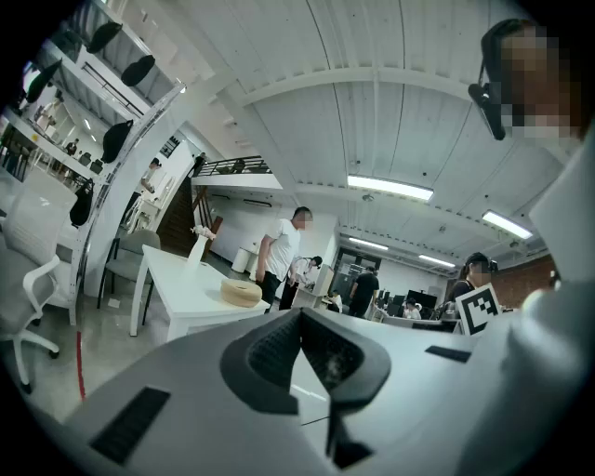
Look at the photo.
### Which sits further from the lens, point (415, 291) or the round tan box at pixel (241, 292)?
A) point (415, 291) B) the round tan box at pixel (241, 292)
A

### Guess how far point (281, 176) is from the lens.
A) 2.70 meters B) 1.24 meters
A

### Looking at this photo, what's the depth of the white table at pixel (191, 296)?
A) 0.49 meters B) 0.24 meters
A

### What depth would a depth sensor at the camera report for point (170, 260)?
A) 1.49 meters B) 0.72 meters
B

### Range to point (312, 227)?
A) 3.87 meters B) 6.07 meters
A

### Compare point (393, 245) with point (403, 196): which one is closer to the camera?
A) point (393, 245) B) point (403, 196)
B

### How far away from the viewer does point (368, 259) sit?
A) 4.72 meters B) 2.37 meters
A

### What distance is there between the round tan box at pixel (241, 292) and the white table at pixel (191, 296)?
A) 0.23 meters B) 0.10 meters C) 0.15 meters
A

